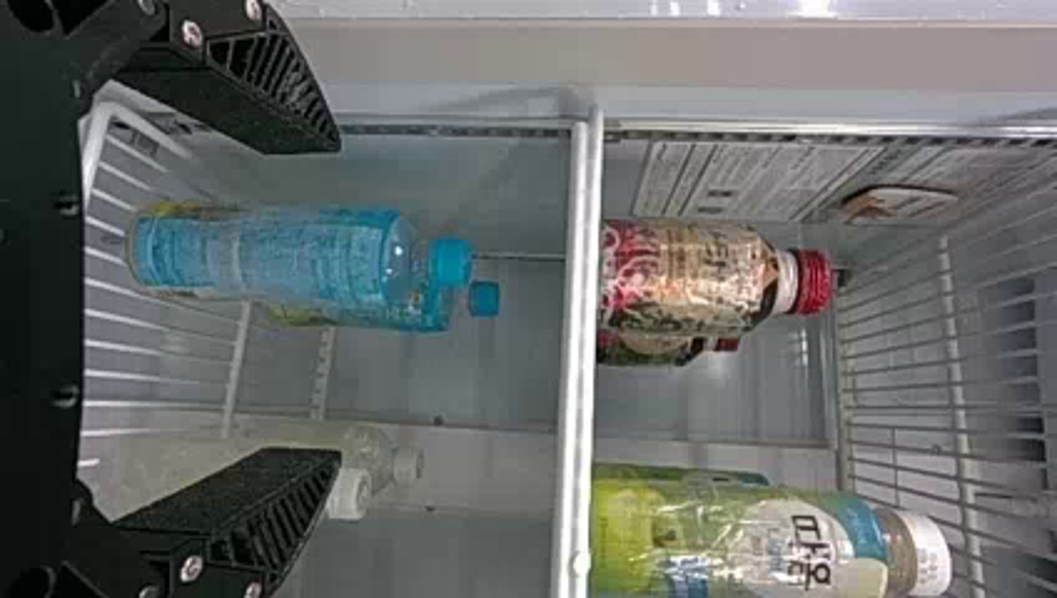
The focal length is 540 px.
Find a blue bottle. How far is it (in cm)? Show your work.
Location: (327, 257)
Opposite edges: (127, 252), (417, 260)
Apparent span = √((417 − 127)² + (260 − 252)²) = 290 px
True span ≈ 17.3 cm
Depth = focal length × true span / apparent span = 540 × 17.3 / 290 = 32.2 cm
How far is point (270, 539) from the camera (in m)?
0.136
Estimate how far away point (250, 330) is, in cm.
45.7
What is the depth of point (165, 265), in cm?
32.1
